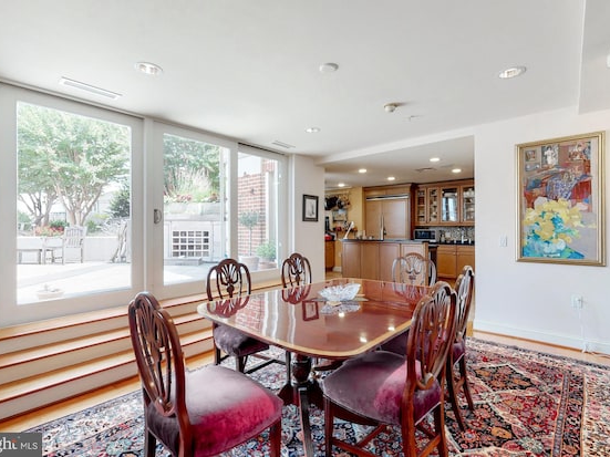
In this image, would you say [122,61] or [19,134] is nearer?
[122,61]

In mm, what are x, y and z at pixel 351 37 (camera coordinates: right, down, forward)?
(292, -1181, 1970)

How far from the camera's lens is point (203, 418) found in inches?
48.3

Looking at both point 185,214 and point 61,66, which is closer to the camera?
point 61,66

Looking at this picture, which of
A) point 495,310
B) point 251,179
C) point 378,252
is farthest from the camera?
point 378,252

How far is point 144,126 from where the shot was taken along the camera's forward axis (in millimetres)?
3540

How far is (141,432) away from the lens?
1.89 m

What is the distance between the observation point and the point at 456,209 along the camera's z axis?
724cm

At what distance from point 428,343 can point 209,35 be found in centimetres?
211

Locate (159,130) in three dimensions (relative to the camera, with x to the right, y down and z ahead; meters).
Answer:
(-1.59, -1.09, 3.64)

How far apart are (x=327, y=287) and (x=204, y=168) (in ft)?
7.76

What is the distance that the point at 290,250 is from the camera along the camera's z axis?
5.15 m

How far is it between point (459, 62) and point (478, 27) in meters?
0.41

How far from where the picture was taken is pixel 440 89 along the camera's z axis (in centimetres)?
267

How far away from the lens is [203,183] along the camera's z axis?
4.07 m

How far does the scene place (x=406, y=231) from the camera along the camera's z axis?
24.9 ft

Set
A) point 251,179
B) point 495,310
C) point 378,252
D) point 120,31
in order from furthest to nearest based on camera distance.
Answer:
point 378,252
point 251,179
point 495,310
point 120,31

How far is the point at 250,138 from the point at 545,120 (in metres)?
3.36

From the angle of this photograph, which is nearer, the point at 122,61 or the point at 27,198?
the point at 122,61

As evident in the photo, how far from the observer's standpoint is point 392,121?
138 inches

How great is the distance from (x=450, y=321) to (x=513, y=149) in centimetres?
276

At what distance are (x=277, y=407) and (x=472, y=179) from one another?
7.03m

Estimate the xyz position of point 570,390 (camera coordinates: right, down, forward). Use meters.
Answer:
(1.87, 1.14, 2.16)
